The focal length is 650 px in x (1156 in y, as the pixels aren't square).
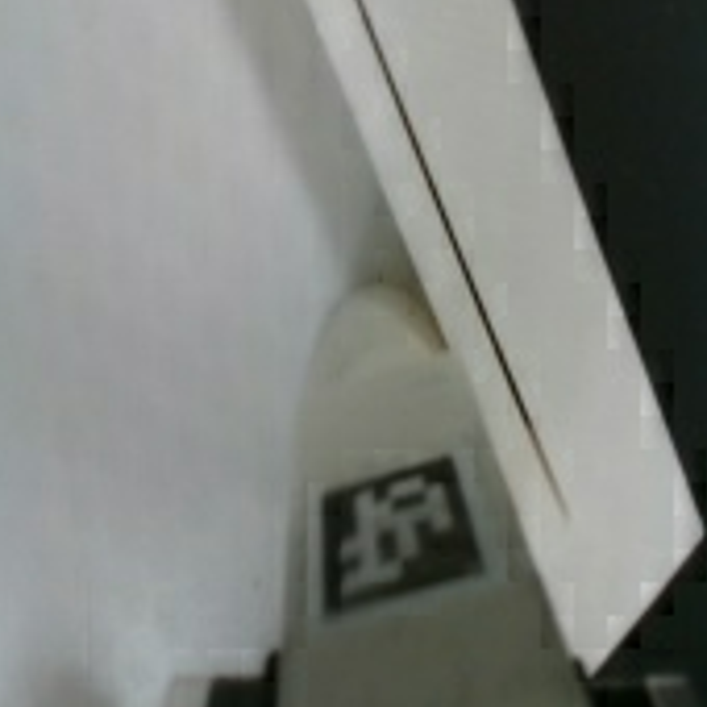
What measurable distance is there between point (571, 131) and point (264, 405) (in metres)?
0.08

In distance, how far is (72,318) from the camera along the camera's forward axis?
0.491 ft

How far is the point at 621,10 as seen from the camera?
14.0 centimetres

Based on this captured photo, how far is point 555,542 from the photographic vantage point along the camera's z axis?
0.13m

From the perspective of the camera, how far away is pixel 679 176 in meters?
0.15

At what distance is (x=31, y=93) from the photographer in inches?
5.57

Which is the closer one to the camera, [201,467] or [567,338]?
[567,338]

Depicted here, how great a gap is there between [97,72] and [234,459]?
2.18 inches

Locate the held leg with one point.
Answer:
(409, 501)

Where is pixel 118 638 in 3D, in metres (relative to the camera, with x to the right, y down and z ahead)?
(-0.057, 0.039, 0.163)

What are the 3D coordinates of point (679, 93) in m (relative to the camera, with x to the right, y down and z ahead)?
(0.072, -0.032, 0.143)

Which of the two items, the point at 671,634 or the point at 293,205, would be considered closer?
the point at 293,205

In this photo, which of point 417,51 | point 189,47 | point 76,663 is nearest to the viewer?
point 417,51

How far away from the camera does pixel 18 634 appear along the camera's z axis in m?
0.16

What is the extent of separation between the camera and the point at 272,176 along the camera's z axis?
0.473ft

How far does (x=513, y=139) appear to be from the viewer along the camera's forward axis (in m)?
0.12

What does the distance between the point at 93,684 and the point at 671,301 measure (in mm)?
149

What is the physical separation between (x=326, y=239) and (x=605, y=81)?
0.06 meters
